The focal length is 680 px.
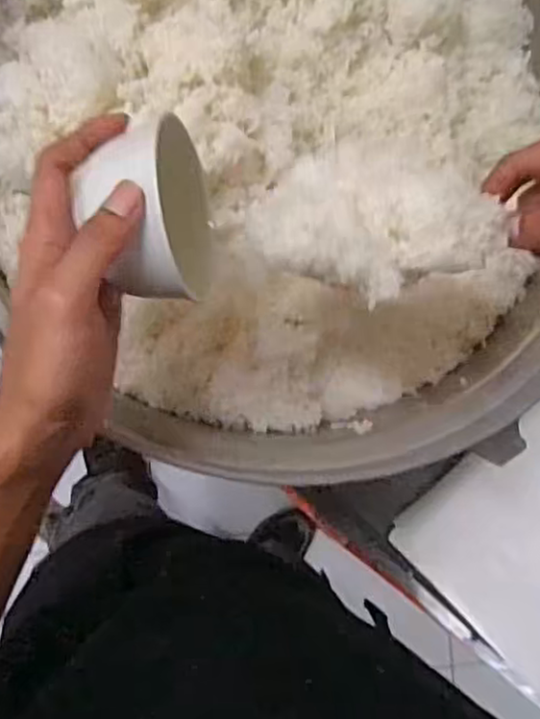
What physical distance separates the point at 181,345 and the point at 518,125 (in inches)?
11.10

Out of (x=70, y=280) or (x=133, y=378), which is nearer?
(x=70, y=280)

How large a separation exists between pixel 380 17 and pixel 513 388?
267mm

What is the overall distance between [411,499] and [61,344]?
1.436ft

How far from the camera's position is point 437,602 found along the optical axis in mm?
633

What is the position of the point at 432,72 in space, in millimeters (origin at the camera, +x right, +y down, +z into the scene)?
(111, -199, 474)

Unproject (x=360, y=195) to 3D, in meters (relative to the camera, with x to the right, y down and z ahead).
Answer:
(0.042, -0.078, 0.323)

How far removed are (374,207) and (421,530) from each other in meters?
0.39

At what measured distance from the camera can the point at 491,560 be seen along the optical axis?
639 mm

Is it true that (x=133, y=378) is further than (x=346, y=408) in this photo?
No

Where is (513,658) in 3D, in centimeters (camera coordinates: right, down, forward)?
(20.8, 25.8, 64.1)

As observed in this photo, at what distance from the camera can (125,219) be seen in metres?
0.28

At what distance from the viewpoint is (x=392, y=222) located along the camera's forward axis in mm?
319

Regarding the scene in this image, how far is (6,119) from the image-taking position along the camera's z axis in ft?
1.32

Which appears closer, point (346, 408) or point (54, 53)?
point (54, 53)

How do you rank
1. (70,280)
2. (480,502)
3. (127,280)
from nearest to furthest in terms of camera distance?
(70,280) → (127,280) → (480,502)

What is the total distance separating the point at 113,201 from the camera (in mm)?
279

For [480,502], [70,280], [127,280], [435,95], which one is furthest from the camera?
[480,502]

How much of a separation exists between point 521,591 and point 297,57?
0.49 meters

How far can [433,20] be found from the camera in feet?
1.54

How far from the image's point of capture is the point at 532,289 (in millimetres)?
491

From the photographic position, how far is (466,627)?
637 mm

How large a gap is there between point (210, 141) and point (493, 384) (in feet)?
0.76
